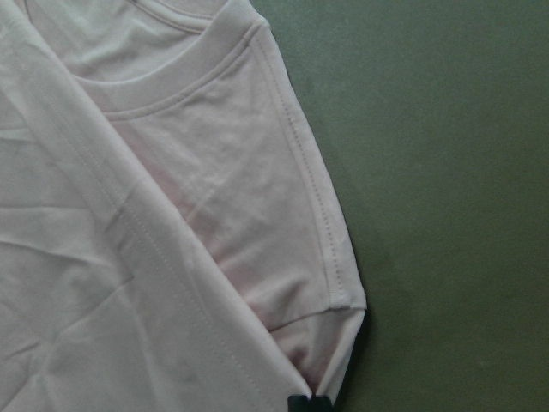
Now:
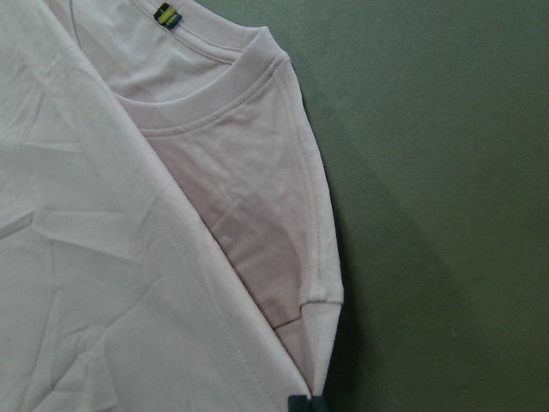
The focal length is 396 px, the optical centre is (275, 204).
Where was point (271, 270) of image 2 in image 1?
[251, 274]
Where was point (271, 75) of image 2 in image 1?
[248, 45]
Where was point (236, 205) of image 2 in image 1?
[208, 197]
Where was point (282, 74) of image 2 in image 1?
[261, 42]
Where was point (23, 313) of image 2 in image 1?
out of view
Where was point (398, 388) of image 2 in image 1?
out of view
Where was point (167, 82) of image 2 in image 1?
[129, 58]
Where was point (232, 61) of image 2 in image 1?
[202, 30]
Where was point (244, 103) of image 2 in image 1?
[216, 78]
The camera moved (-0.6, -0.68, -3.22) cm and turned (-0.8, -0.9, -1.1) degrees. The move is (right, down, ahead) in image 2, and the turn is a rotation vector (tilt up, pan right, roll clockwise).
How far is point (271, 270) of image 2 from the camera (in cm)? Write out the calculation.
Same point in image 1: (251, 274)
Lens distortion: small
Corrected for the turn = (251, 274) rotated by (0.8, 0.9, 1.1) degrees = (256, 268)
Shift in x = 256 − 271 = -15 px
Pixels from centre = 256 − 275 = -19 px
Depth = (focal length × move right − pixels from centre × move ahead) ÷ shift = (396 × (-0.6) − (-19) × (-3.22)) ÷ (-15) = (-237.6 − 61.18) ÷ (-15) = -298.78 ÷ (-15) = 19.9 cm
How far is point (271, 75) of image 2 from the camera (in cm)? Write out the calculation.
Same point in image 1: (248, 45)
Lens distortion: small
Corrected for the turn = (248, 45) rotated by (0.8, 0.9, 1.1) degrees = (257, 38)
Shift in y = 38 − 75 = -37 px
Pixels from centre = 38 − 204 = -166 px
Depth = (focal length × move down − pixels from centre × move ahead) ÷ shift = (396 × (-0.68) − (-166) × (-3.22)) ÷ (-37) = (-269.28 − 534.52) ÷ (-37) = -803.8 ÷ (-37) = 21.7 cm
